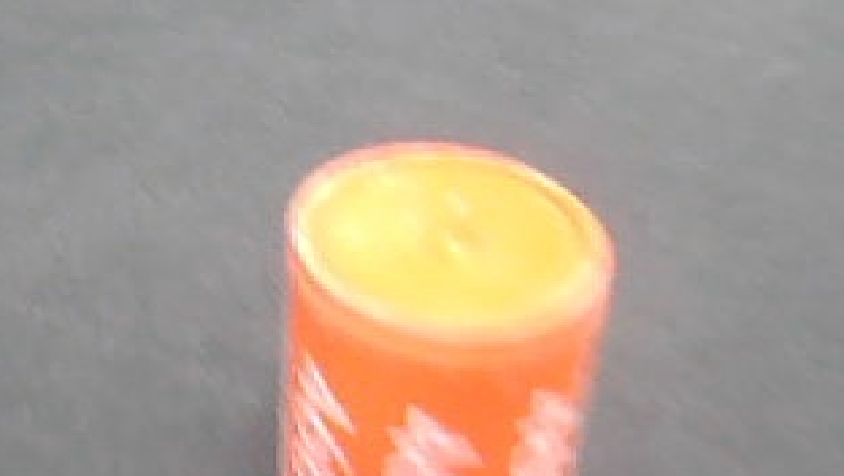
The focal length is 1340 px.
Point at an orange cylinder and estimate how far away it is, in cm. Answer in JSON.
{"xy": [450, 269], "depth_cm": 17.5}
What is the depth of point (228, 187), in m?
0.323
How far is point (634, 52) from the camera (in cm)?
40.3
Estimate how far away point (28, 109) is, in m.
0.342
